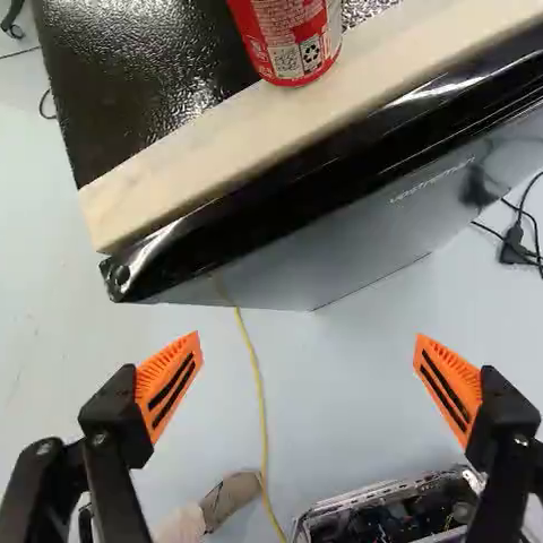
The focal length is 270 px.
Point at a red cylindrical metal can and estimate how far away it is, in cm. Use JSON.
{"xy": [290, 33], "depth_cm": 13.2}
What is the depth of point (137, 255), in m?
0.179
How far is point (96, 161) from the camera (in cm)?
19.1
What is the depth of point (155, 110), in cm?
18.7
